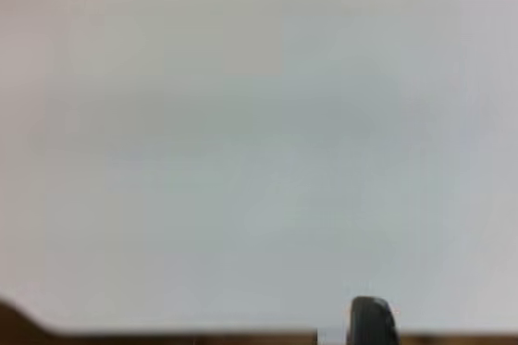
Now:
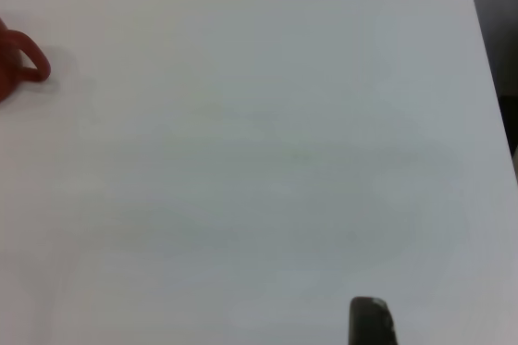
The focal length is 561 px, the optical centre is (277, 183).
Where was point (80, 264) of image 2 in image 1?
[75, 165]
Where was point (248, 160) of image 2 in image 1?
[254, 48]
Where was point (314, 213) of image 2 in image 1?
[326, 109]
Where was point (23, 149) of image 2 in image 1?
[2, 33]
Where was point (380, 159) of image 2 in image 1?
[403, 47]
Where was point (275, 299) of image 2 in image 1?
[283, 203]
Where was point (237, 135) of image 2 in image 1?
[241, 17]
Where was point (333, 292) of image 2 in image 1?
[345, 197]
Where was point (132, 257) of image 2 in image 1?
[130, 157]
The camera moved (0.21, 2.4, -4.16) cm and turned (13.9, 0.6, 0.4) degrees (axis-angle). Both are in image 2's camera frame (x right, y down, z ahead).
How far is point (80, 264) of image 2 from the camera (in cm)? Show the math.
Same point in image 1: (75, 165)
Lens distortion: small
With the camera's turn undone = (75, 165) rotated by (-13.9, -0.6, -0.4) degrees = (64, 305)
Parallax in y = 305 - 264 = 41 px
Pixels from centre = 305 - 183 = 122 px
Depth = (focal length · move down - pixels from centre · move ahead) / parallax = (561 · 2.4 - 122 · (-4.16)) / 41 = (1346.4 - (-507.52)) / 41 = 1853.92 / 41 = 45.2 cm
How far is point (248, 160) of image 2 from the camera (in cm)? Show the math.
Same point in image 1: (254, 48)
Lens distortion: small
With the camera's turn undone = (254, 48) rotated by (-13.9, -0.6, -0.4) degrees = (248, 187)
Parallax in y = 187 - 160 = 27 px
Pixels from centre = 187 - 183 = 4 px
Depth = (focal length · move down - pixels from centre · move ahead) / parallax = (561 · 2.4 - 4 · (-4.16)) / 27 = (1346.4 - (-16.64)) / 27 = 1363.04 / 27 = 50.5 cm
